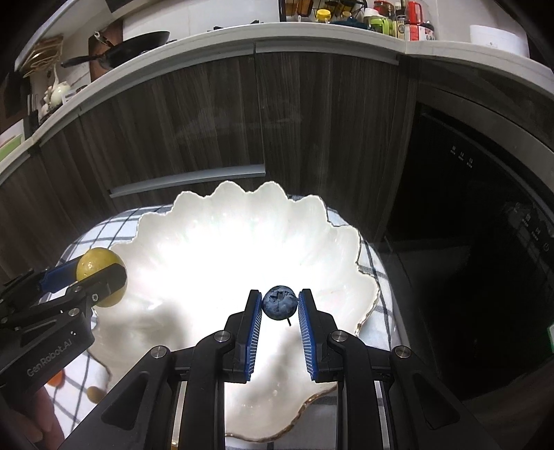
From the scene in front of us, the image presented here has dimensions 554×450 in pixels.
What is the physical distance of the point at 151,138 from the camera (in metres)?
0.48

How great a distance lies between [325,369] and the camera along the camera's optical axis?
61 mm

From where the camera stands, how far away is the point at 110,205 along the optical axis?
2.058ft

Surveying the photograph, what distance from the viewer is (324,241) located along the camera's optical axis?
0.22 meters

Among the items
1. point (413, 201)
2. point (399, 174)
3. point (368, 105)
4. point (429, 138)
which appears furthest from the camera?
point (399, 174)

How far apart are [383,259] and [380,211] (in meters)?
0.18

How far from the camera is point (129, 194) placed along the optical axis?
1.972 feet

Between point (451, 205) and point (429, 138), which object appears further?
point (429, 138)

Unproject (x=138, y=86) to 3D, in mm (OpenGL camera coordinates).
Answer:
(-372, 404, -360)

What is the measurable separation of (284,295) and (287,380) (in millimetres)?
91

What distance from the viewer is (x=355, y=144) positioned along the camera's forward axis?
0.52 m

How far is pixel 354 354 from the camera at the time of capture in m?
0.06

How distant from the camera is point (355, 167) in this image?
1.862 feet

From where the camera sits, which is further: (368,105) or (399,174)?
(399,174)

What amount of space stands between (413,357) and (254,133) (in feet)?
1.82

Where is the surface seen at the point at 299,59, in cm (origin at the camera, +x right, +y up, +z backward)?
(4.6, 41.3, -36.0)

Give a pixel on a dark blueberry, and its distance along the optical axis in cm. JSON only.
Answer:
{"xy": [279, 302], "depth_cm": 11.1}

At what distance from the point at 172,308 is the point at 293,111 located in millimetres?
488
